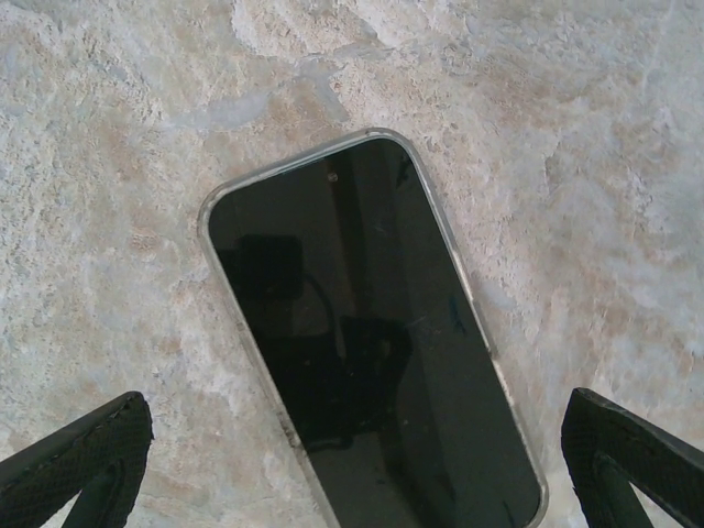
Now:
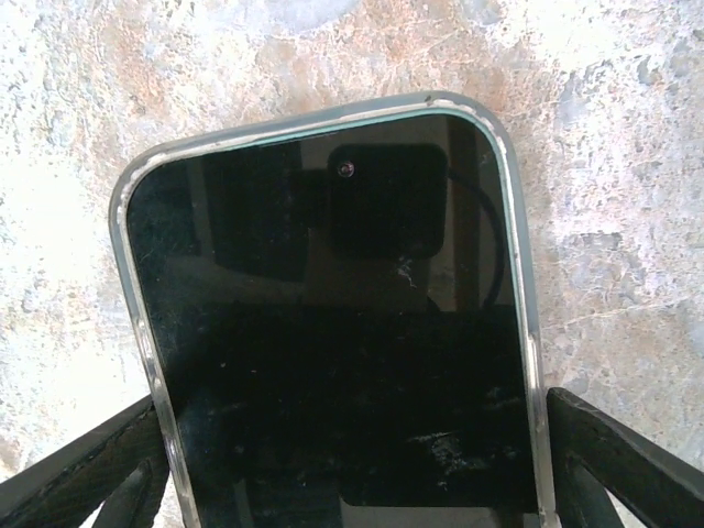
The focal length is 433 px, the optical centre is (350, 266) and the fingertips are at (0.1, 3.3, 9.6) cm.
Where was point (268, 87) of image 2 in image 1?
[213, 161]
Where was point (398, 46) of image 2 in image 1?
[292, 135]
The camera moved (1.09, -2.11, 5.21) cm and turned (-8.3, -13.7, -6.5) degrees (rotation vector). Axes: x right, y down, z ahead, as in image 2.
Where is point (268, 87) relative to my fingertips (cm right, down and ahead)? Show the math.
In image 1: (213, 161)
Lens distortion: small
Corrected for the turn = (213, 161) rotated by (8.3, 13.7, 6.5) degrees = (333, 88)
Shift in x = 333 − 268 = 65 px
Pixels from centre = 333 − 350 = -17 px
Depth = (focal length × move right − pixels from centre × move ahead) ÷ shift = (433 × 1.09 − (-17) × 5.21) ÷ 65 = (471.97 − (-88.57)) ÷ 65 = 560.54 ÷ 65 = 8.6 cm
Right of the camera = (x − centre x) × depth ÷ focal length = (268 − 350) × 8.6 ÷ 433 = -1.6 cm
Down from the camera = (y − centre y) × depth ÷ focal length = (87 − 266) × 8.6 ÷ 433 = -3.6 cm
Offset = (right, down, depth) − fingertips = (-1.6, -3.6, 8.6) − (0.1, 3.3, 9.6) = (-1.7, -6.9, -1.0) cm
If I closed now, would that point be between the fingertips? no
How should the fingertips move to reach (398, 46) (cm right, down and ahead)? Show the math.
In image 1: (292, 135)
Lens distortion: small, but the point shifts too little to triangulate reliably
Estimated depth ≈ 8.7 cm
Right of the camera = (x − centre x) × depth ÷ focal length = (398 − 350) × 8.7 ÷ 433 = 1.0 cm
Down from the camera = (y − centre y) × depth ÷ focal length = (46 − 266) × 8.7 ÷ 433 = -4.4 cm
Offset = (right, down, depth) − fingertips = (1.0, -4.4, 8.7) − (0.1, 3.3, 9.6) = (0.9, -7.7, -0.9) cm
If I closed now, would that point be between the fingertips? no
